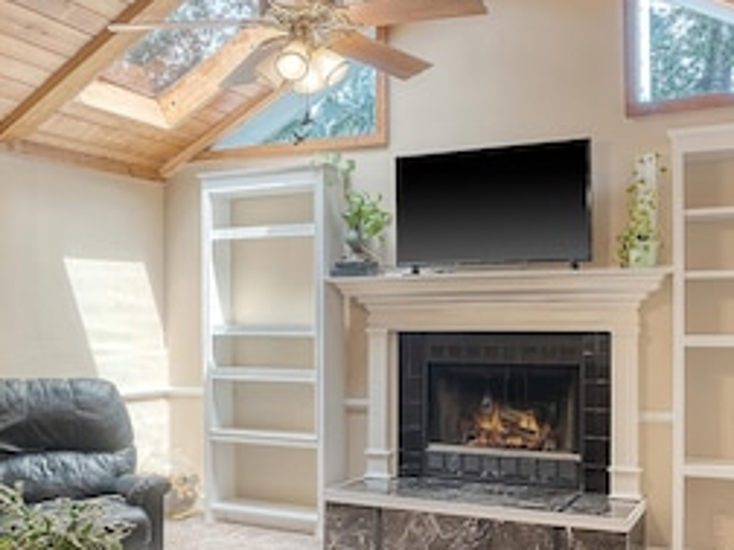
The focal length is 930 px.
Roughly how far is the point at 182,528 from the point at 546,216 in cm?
287

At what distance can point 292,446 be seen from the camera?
590 centimetres

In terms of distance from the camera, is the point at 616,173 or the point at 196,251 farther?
the point at 196,251

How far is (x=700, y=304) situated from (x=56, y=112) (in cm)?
361

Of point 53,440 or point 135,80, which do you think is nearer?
point 53,440

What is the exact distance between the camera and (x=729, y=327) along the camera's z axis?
485 centimetres

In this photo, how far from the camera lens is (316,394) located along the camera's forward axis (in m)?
5.65

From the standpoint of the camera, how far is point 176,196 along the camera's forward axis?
6370 mm

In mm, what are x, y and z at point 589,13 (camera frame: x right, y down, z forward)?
(1189, -1403, 5192)

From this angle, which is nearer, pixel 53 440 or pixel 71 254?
pixel 53 440

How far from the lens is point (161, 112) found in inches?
231

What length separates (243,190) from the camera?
5796mm

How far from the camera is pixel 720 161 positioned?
16.0 ft

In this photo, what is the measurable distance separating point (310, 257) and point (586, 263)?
1.80m

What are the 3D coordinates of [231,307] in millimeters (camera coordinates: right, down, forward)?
(-915, 222, 6195)

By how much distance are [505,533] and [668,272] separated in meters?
1.54

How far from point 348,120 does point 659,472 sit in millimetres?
2736

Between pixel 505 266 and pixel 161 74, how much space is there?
2387 mm

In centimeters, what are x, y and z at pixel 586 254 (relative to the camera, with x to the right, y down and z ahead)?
(113, -10, 491)

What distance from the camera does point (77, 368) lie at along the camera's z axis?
18.3 ft

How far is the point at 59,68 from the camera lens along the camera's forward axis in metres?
4.83
